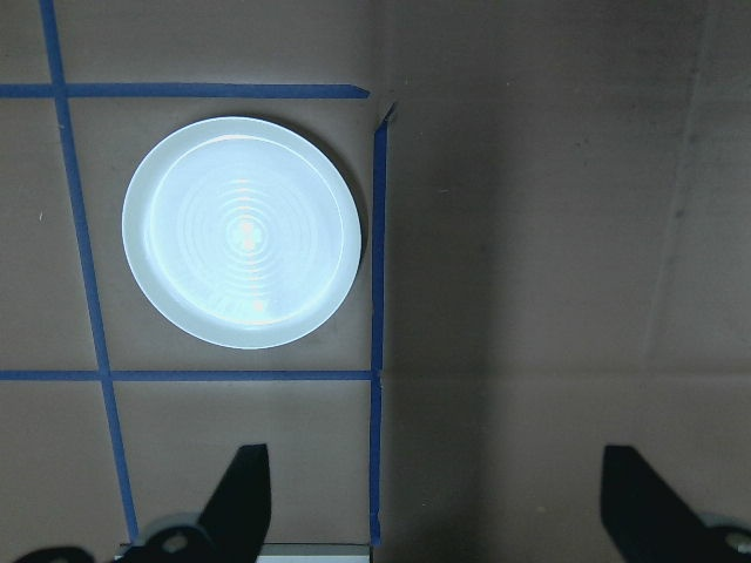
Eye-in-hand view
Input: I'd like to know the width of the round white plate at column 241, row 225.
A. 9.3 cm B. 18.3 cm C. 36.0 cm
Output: B. 18.3 cm
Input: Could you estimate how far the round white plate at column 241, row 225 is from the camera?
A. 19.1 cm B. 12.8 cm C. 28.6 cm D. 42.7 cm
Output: D. 42.7 cm
